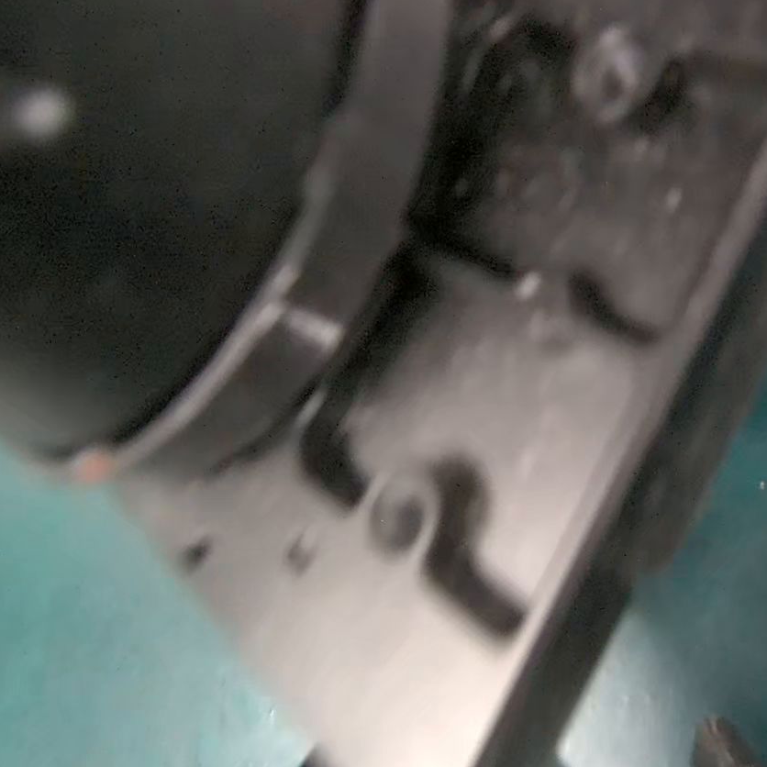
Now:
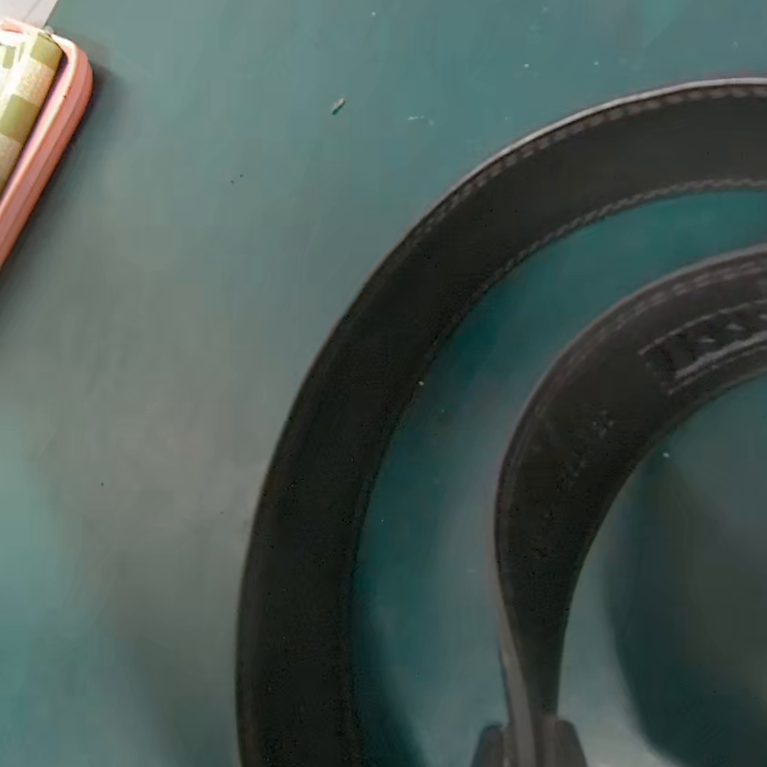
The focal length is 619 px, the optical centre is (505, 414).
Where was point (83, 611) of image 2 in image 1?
[115, 586]
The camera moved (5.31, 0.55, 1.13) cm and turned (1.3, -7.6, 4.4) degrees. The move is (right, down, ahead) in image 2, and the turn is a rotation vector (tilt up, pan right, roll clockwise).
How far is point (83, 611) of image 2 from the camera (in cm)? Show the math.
Same point in image 1: (115, 586)
Lens distortion: small, but non-square pixels can throw off triangulation
Estimated depth: about 23.8 cm
